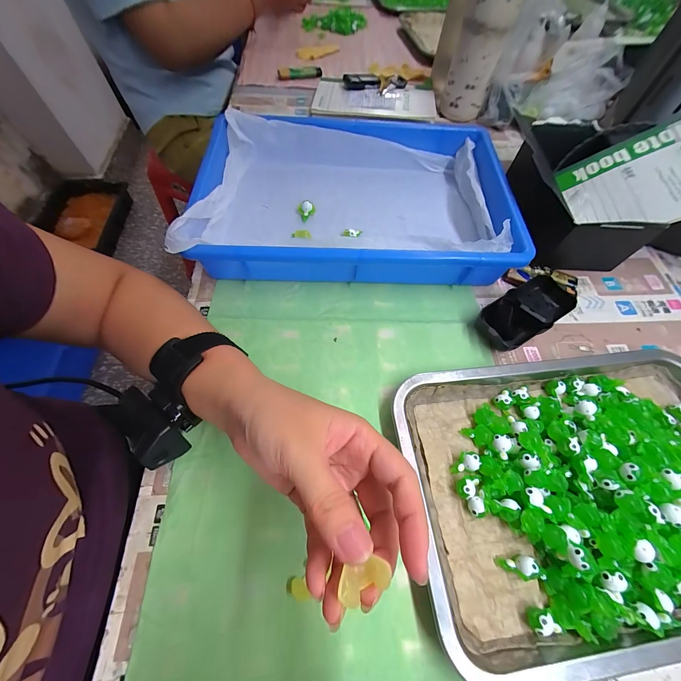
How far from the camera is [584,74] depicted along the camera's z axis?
40.0 cm

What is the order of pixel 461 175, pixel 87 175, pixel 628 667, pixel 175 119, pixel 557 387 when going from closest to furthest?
pixel 628 667 < pixel 557 387 < pixel 461 175 < pixel 175 119 < pixel 87 175

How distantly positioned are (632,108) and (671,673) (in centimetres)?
59.7

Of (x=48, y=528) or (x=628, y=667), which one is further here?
(x=628, y=667)

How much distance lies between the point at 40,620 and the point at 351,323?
290 millimetres

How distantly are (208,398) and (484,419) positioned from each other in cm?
22.7

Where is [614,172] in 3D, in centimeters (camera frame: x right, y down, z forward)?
(32.7, -20.1, 35.2)

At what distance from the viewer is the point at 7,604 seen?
133mm

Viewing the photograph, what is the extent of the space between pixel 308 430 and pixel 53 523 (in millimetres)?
145

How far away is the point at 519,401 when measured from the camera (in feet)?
0.900

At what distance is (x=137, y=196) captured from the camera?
1866mm

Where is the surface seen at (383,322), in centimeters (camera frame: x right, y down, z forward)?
(4.8, -2.0, 32.4)

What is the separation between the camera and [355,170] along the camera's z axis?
1.491 feet

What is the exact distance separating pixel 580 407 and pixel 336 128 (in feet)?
1.447

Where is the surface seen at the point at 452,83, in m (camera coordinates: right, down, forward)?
(0.169, -0.388, 0.446)

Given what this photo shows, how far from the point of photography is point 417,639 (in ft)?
0.666

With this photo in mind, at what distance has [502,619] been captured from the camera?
0.684 ft

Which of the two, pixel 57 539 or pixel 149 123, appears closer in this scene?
pixel 57 539

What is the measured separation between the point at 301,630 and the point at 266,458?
14.2 cm

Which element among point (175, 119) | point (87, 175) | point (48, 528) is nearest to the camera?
point (48, 528)

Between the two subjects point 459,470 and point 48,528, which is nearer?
point 48,528

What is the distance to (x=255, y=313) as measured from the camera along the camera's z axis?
0.323 m

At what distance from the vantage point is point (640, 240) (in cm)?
32.3
